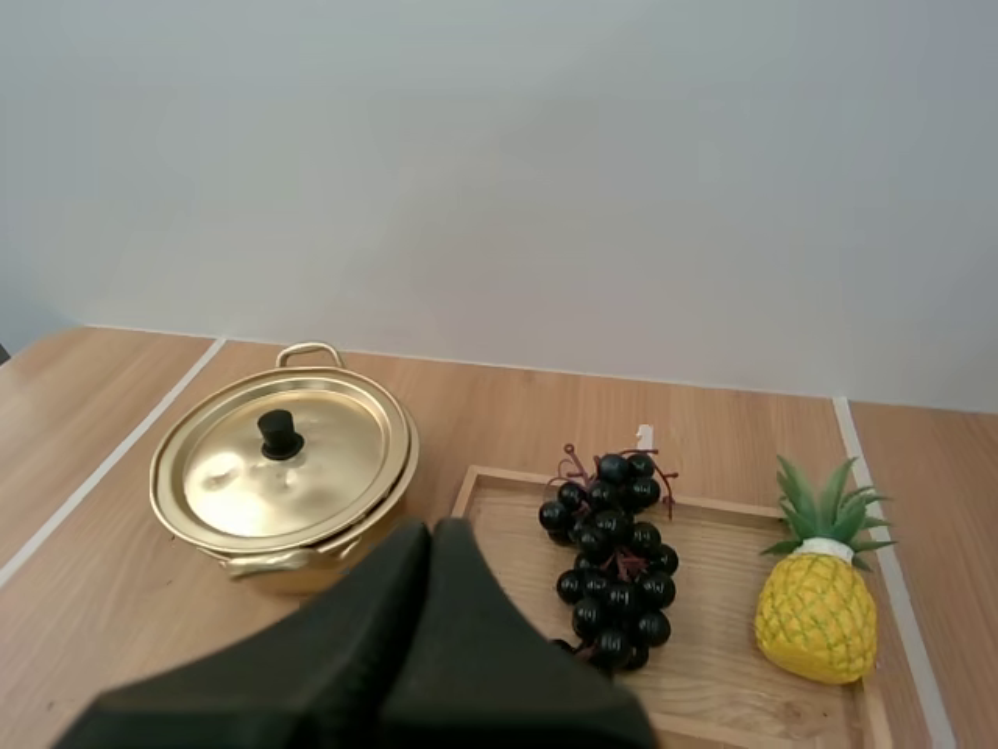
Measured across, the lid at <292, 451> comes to 16.5 cm.
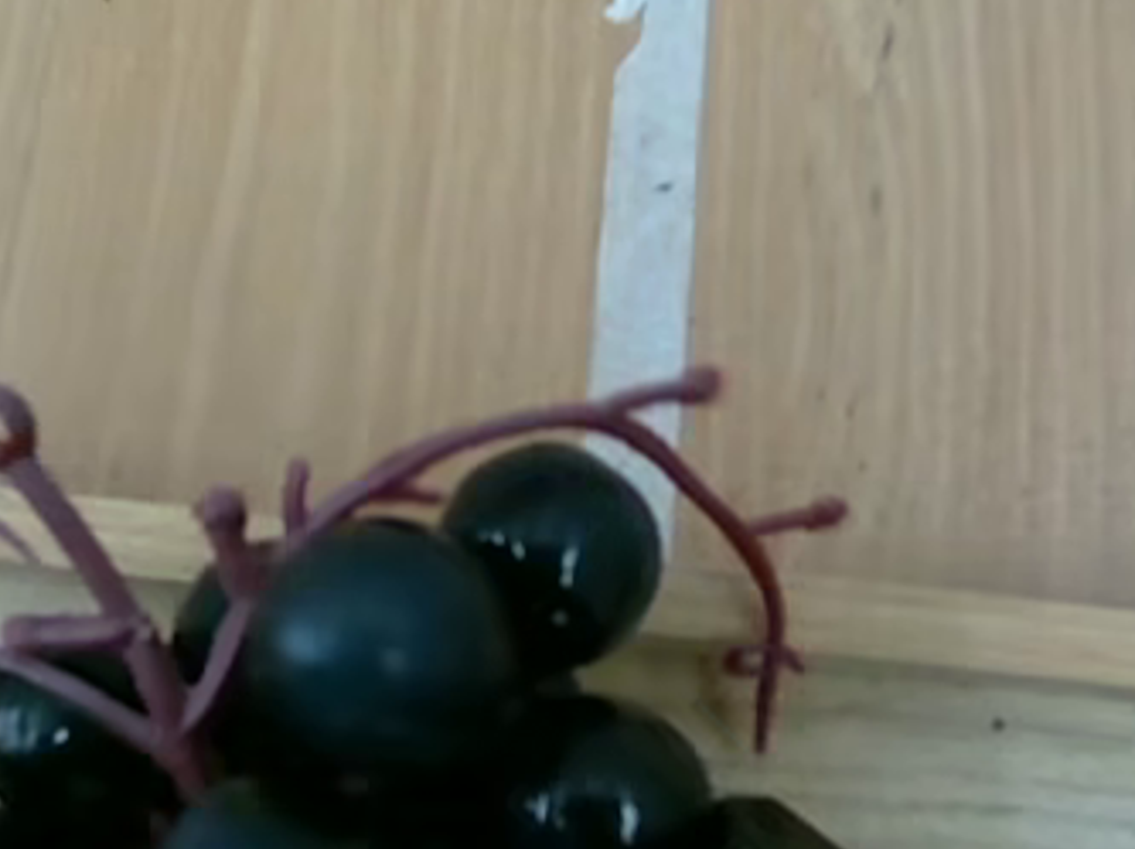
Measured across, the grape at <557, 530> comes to 1.4 cm.
